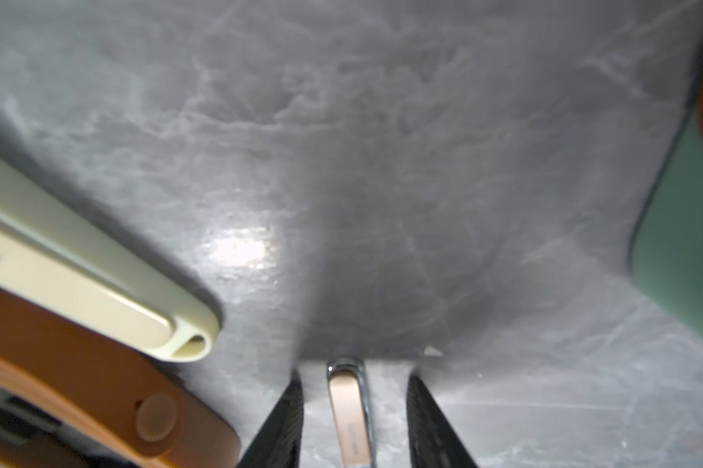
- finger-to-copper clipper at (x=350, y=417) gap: 6 millimetres
